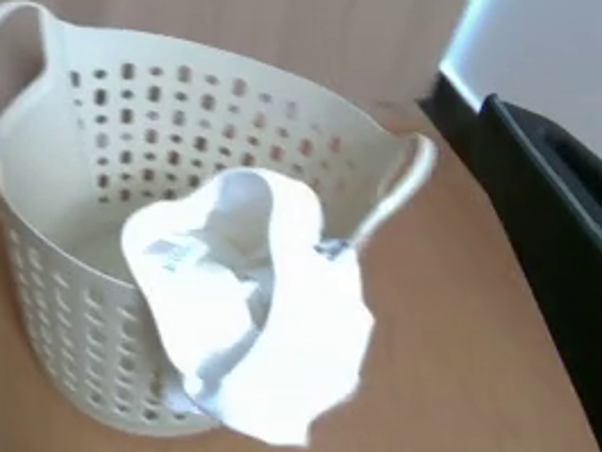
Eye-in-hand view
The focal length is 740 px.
Q: How far do you reckon the surface at <135, 91> is from the surface at <260, 80>, in cm? No need to be exact.
A: 16 centimetres
Q: Of the surface at <132, 87> and the surface at <110, 384>, which one is farther from the camera?
A: the surface at <132, 87>
Q: Depth reading at the surface at <335, 26>, in cm? No need to be exact.
A: 121 centimetres
Q: What's the camera's distance to the surface at <135, 91>, in cm? No need to be exact.
A: 90 centimetres
Q: what depth is the surface at <260, 80> at
Use cm. No need to be exact.
A: 89 centimetres
Q: Report the point-to-point distance between the surface at <260, 67> and the surface at <335, 26>. Use cm. No need to be exact.
A: 38 centimetres
Q: In three-dimensional space, how far apart are the surface at <519, 448> and the surface at <110, 384>, in cm? No need to be exact.
A: 52 centimetres
